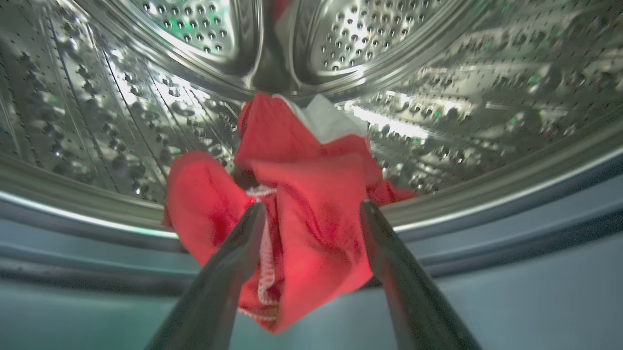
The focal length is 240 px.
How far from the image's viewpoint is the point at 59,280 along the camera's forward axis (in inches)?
4.37

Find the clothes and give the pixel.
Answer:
[292, 209]

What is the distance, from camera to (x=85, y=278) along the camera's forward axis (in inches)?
4.60

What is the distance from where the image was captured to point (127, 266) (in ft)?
0.415

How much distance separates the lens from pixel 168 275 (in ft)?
0.439
